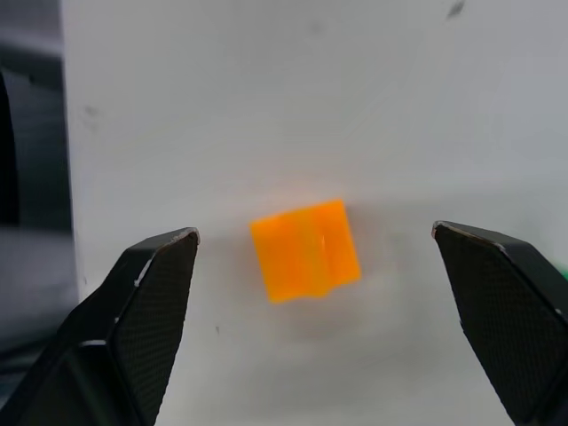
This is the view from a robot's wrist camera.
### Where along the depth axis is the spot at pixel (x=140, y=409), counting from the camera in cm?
6.3 cm

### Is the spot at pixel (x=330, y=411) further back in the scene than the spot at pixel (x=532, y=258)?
Yes

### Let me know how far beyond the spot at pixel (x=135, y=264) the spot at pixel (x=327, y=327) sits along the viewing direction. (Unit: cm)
5.0 cm

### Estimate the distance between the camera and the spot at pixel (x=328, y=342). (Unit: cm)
11.8 cm

